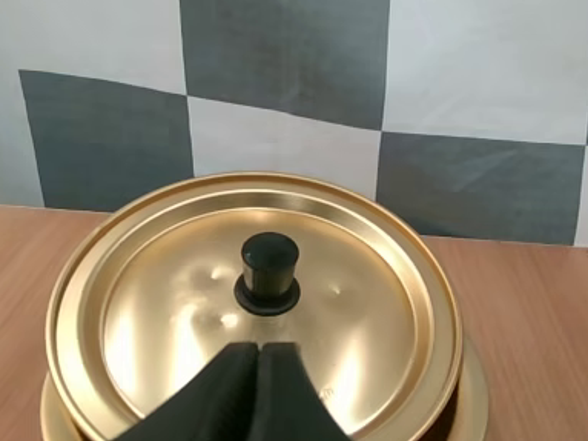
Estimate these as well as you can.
**Question:** Can I get the width of the black knob near (x=266, y=289)?
**Answer:** 2.0cm

**Question:** i need the depth for the lid near (x=215, y=261)
**Answer:** 27.0cm

**Question:** Can u tell how long the black knob near (x=266, y=289) is
**Answer:** 3.3cm

**Question:** distance the lid near (x=215, y=261) and the black knob near (x=266, y=289)
**Answer:** 4.2cm

